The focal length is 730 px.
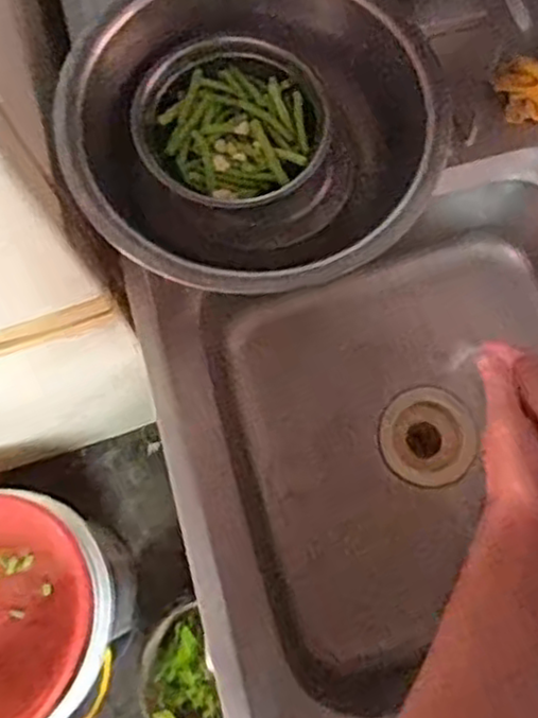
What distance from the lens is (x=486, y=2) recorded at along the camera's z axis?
0.765m

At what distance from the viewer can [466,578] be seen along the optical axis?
17.94 inches

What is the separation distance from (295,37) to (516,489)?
1.513 ft

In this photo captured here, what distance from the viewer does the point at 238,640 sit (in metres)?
0.624

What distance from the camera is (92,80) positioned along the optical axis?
0.634m

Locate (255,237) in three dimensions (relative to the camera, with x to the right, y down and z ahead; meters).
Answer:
(-0.013, -0.122, 0.714)

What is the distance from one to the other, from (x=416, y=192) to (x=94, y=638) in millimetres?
765

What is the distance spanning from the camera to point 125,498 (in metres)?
1.465

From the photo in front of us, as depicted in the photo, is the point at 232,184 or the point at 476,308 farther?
the point at 476,308

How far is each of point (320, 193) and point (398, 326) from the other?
0.778 ft

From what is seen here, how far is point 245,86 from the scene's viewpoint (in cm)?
71.3

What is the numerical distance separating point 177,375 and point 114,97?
0.259 meters

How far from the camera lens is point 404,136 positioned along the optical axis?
2.281 ft

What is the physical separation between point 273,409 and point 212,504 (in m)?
0.249

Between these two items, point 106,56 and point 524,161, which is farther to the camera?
point 524,161

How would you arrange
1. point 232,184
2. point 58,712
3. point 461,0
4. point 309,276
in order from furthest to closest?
point 58,712, point 461,0, point 232,184, point 309,276

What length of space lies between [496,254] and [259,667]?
512 mm

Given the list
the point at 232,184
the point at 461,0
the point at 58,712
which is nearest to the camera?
the point at 232,184

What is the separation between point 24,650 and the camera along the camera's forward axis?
1157mm

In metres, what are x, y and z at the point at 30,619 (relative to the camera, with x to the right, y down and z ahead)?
(-0.343, 0.371, 1.169)

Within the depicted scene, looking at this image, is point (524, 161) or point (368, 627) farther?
point (368, 627)

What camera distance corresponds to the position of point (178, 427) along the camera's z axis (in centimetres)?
66.7

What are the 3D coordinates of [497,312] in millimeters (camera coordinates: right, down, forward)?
(273, -57, 855)
